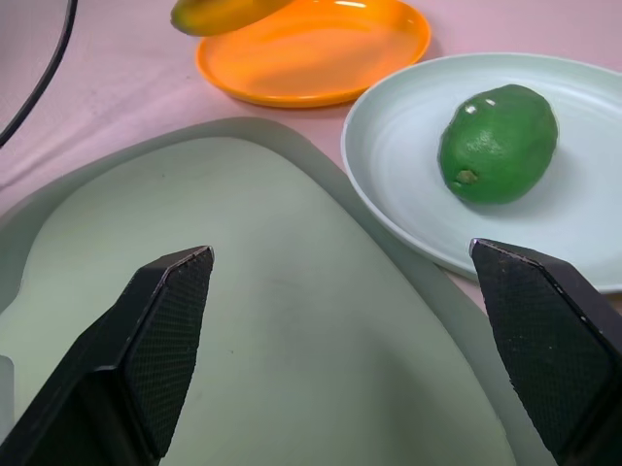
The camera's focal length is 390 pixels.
Query: If I'm looking through this camera, how far away is the surface at (x=507, y=216)?
Result: I'd estimate 19.6cm.
Query: what's the gap in depth from the surface at (x=420, y=108) to the surface at (x=237, y=69)
Result: The surface at (x=237, y=69) sits 7.1cm further back.
Query: What's the distance from my viewpoint to the surface at (x=133, y=107)?
Result: Roughly 32.1cm.
Query: At what distance from the camera does the surface at (x=145, y=298) appear?
Result: It's about 6.9cm away.
Query: I wonder if the surface at (x=360, y=295) is further away from the camera than the surface at (x=235, y=112). True or false?
Result: False.
